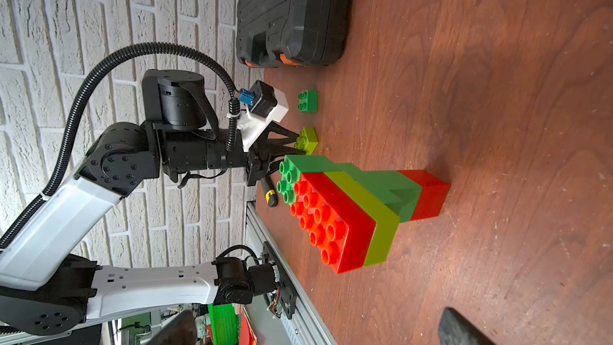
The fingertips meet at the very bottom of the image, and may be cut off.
left or right of the gripper, the green toy block @ (386, 218)? Format: JSON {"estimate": "right"}
How far forward along the tool axis does the green toy block @ (386, 218) sit relative to the gripper's fingertips, in cm? Format: JSON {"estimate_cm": 5.7}
The green toy block @ (386, 218) relative to the end effector axis, up/down, as seen from the wrist camera, in cm? Format: JSON Count down as positive. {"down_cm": -0.7}
